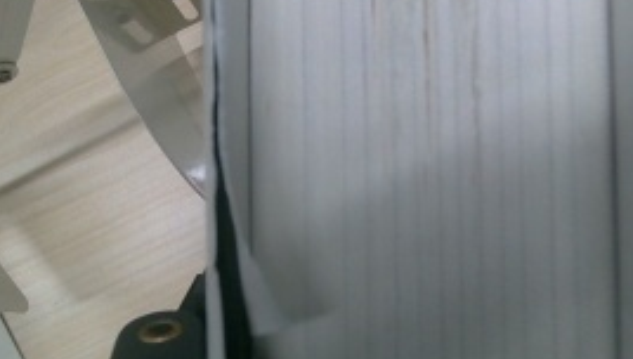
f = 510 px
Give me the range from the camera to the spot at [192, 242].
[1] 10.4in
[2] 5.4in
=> 1
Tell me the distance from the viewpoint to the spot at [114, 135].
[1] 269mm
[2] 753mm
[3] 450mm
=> 1
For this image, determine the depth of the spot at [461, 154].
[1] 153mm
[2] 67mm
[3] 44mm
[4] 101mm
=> 2
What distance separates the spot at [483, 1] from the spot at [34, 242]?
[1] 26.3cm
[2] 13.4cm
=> 1
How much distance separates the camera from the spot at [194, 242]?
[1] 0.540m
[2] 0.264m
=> 2
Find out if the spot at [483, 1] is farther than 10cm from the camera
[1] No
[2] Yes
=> 1
